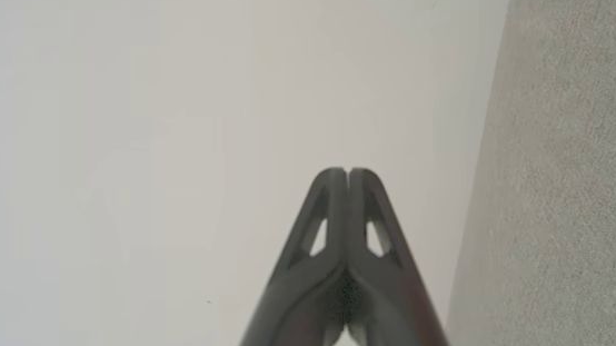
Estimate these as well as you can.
Question: Give me the depth of the surface at (78,148). Answer in centimetres. Answer in JSON.
Answer: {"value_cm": 70.7}

Question: Please estimate how far the surface at (78,148) lies from the surface at (214,137). Answer in centimetres. Answer in JSON.
Answer: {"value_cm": 17.1}

Question: Which is nearest the camera out of the surface at (604,259) and the surface at (214,137)? Answer in JSON.
Answer: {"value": "surface at (604,259)"}

Question: Which is nearer in depth, the surface at (199,60) or the surface at (560,262)? Answer in JSON.
Answer: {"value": "surface at (560,262)"}

Question: Tell me how far into the scene the surface at (16,196) sits, measured from the camera. Answer in centimetres. Answer in JSON.
Answer: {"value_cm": 74.7}

